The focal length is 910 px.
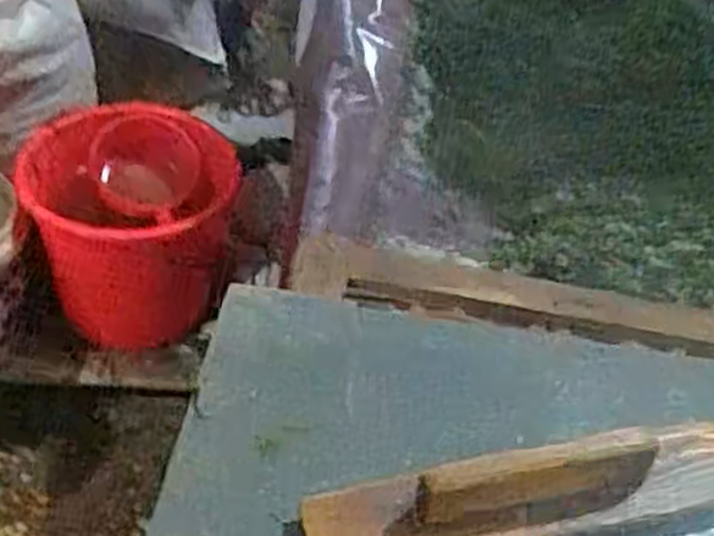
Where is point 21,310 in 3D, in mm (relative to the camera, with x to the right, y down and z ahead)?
(-553, 70, 1489)

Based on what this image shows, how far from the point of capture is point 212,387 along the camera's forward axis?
51.0cm

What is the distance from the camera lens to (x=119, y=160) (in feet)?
5.245

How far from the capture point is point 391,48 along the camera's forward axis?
1.049m

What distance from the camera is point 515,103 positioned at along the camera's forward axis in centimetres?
104.5

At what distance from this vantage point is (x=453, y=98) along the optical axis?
103.8 centimetres

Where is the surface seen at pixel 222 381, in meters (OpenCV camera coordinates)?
(-0.076, 0.064, 0.513)

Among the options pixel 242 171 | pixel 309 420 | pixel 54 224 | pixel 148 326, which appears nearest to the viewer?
pixel 309 420

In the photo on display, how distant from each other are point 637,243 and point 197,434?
502mm

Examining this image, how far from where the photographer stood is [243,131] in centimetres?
177.4

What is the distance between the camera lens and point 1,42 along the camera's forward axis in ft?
4.439

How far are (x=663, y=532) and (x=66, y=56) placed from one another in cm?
123.5

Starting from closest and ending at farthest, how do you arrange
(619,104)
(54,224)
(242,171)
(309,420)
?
(309,420) → (619,104) → (54,224) → (242,171)

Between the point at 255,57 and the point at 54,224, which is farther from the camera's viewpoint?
the point at 255,57

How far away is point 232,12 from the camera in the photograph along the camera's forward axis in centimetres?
170.8

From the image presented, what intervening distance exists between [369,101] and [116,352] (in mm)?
797

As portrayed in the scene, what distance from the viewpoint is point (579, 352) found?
0.559 meters

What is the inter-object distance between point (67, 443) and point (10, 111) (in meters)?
0.594

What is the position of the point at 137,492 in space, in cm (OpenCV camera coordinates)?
(-38.6, 39.4, 159.9)

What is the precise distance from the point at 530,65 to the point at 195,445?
71.0 centimetres

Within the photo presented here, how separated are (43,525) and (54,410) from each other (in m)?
0.212

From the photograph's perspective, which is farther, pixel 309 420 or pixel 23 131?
pixel 23 131

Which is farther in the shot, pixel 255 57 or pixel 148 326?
pixel 255 57
